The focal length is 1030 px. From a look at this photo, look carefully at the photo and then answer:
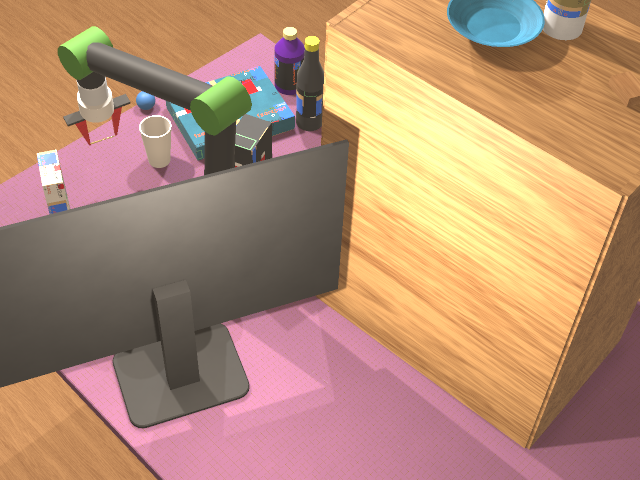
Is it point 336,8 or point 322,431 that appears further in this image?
point 336,8

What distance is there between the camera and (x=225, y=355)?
1887 millimetres

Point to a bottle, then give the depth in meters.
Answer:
(288,61), 2.276 meters

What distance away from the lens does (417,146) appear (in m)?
1.508

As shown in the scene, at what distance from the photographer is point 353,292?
74.13 inches

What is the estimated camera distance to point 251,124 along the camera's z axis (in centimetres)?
206.2

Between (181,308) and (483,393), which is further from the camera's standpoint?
(483,393)

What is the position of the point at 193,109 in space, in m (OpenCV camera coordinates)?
(-0.207, -0.214, 1.683)

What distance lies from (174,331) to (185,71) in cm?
222.0

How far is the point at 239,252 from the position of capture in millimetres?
1658

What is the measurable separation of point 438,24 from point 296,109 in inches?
31.52

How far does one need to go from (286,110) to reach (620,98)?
99.0 centimetres

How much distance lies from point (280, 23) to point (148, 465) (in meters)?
2.527

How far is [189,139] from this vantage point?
221.2 cm

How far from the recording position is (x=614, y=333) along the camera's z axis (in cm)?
184.0

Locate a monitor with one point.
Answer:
(171, 278)

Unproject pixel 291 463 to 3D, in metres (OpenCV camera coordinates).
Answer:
(-0.049, 0.383, 1.763)

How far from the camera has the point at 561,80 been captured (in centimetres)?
142.4

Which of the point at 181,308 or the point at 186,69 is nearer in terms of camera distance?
the point at 181,308
